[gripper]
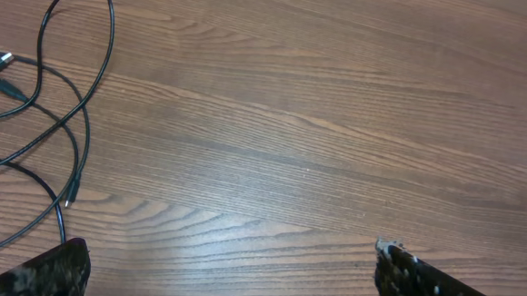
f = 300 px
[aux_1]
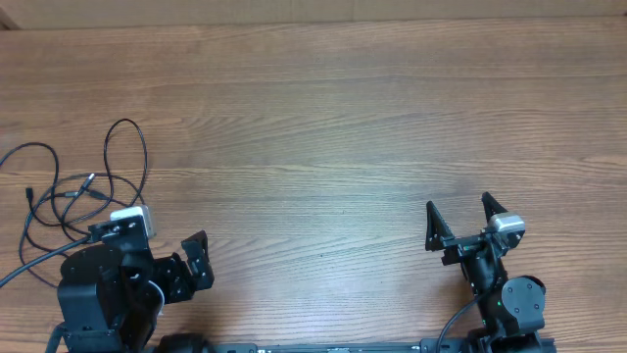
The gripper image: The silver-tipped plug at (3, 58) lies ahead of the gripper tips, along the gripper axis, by 305 mm.
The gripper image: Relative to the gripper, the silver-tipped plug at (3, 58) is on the left.
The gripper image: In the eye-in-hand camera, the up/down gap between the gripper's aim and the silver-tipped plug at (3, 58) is 18 mm up.
